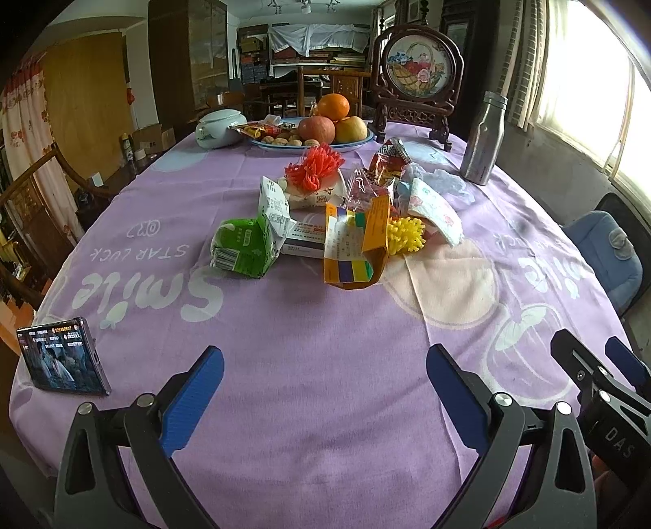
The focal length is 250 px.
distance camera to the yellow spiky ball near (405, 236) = 0.24 metres.
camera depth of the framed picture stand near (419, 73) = 0.46 metres.
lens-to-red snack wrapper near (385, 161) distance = 0.35 metres.
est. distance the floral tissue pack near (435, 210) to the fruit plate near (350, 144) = 0.29 metres.
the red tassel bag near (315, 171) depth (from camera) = 0.29 metres.
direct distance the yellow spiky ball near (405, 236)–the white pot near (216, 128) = 0.53 metres.
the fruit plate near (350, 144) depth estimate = 0.47 metres.
